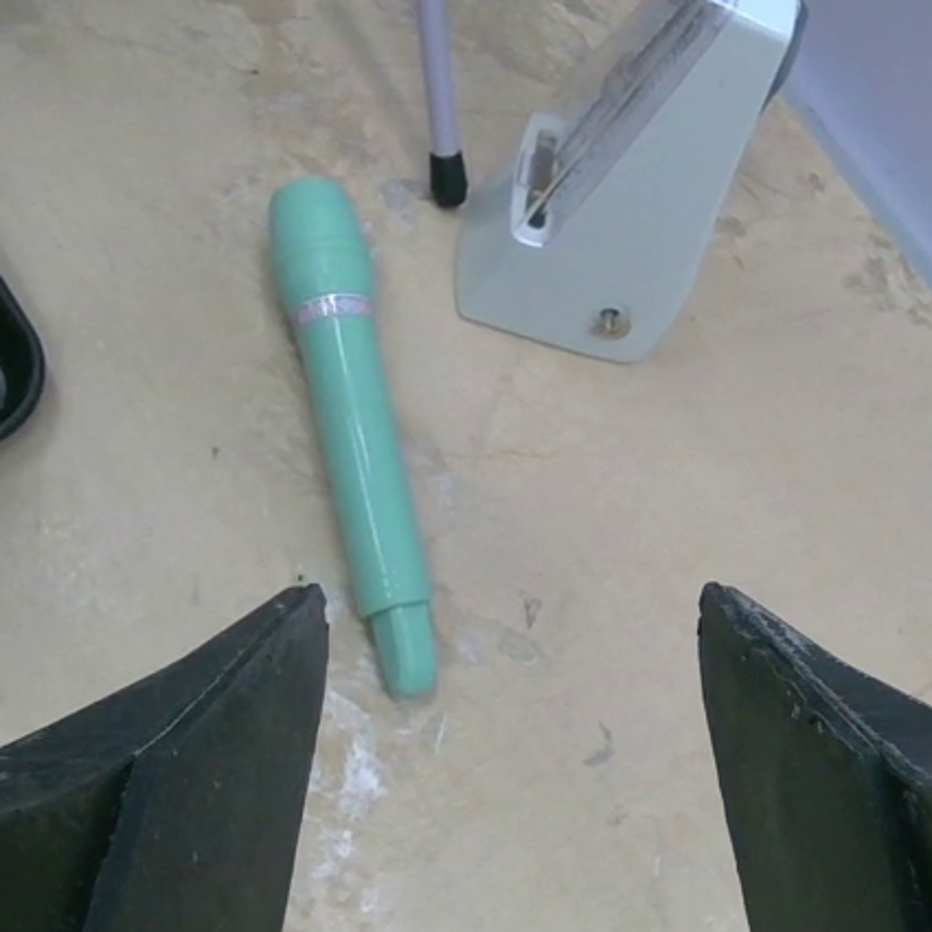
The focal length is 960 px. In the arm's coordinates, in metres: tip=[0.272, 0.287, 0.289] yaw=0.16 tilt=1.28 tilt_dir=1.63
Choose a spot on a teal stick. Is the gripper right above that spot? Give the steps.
Teal stick: at (351, 413)
Where the gripper would land: (297, 838)
Gap right in the image ≈ 0.001 m
Gap up in the image ≈ 0.169 m
Image right, in the arm's axes = (cos(yaw), sin(yaw)) = (cos(0.16), sin(0.16)) = (0.987, 0.159)
Image up, in the arm's axes = (-sin(yaw), cos(yaw)) = (-0.159, 0.987)
Move = gap right * image right + gap up * image up = 0.001 * (0.987, 0.159) + 0.169 * (-0.159, 0.987) = (-0.026, 0.167) m
New position = tip + move = (0.272, 0.287) + (-0.026, 0.167) = (0.246, 0.454) m
Distance to move = sqrt((-0.026)^2 + 0.167^2) = 0.169 m
Lined up (within 0.02 m)? 0.169 >= 0.02, so no
